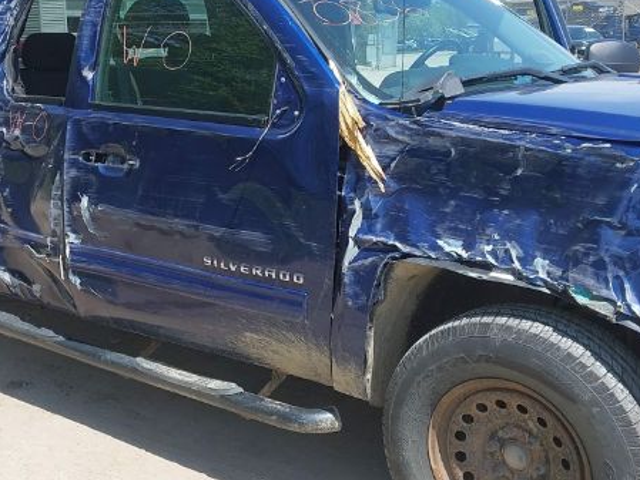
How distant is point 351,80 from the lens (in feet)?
10.6

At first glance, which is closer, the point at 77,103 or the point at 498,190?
the point at 498,190

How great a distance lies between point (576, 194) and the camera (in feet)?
8.90

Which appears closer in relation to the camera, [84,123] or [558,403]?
[558,403]

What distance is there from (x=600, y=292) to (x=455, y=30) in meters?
1.54

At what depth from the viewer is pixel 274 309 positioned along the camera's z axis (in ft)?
11.0

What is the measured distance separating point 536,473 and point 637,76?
1727 mm

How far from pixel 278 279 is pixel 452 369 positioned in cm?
66

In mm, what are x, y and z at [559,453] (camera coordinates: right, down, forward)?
(691, 619, 2966)

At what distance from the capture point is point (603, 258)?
268 cm

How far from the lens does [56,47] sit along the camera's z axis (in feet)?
14.3

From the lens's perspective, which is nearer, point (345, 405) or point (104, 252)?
point (104, 252)

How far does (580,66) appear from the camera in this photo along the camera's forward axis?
405 centimetres

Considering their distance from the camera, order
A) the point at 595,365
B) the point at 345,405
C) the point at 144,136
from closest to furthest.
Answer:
the point at 595,365, the point at 144,136, the point at 345,405

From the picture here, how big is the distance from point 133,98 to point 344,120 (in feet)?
3.36

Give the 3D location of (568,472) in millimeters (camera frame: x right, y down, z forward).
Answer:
(713, 671, 2962)

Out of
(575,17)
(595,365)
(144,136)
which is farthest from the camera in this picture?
(575,17)

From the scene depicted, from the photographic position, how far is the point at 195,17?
361 cm

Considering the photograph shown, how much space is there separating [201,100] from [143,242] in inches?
22.8

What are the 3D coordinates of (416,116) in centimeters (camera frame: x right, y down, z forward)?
(30, -38, 306)

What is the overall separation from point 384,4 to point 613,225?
1.45m

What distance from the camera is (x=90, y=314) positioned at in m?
4.01

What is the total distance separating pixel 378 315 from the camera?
10.3 feet
